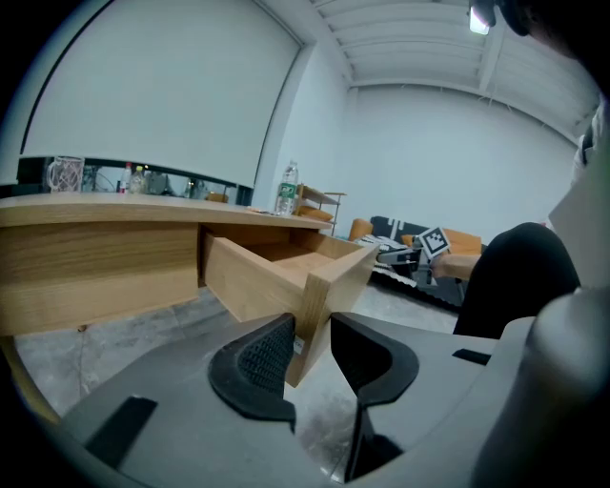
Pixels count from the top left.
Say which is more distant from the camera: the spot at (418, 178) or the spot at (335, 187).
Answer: spot at (335, 187)
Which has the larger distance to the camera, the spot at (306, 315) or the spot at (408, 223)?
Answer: spot at (408, 223)
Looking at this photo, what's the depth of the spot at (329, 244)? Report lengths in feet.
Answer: 1.4
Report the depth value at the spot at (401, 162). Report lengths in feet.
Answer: 4.8
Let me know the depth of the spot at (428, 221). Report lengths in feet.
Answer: 4.5
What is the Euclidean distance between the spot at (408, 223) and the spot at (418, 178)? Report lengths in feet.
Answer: 1.9
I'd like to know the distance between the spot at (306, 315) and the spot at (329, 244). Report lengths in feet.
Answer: 1.1
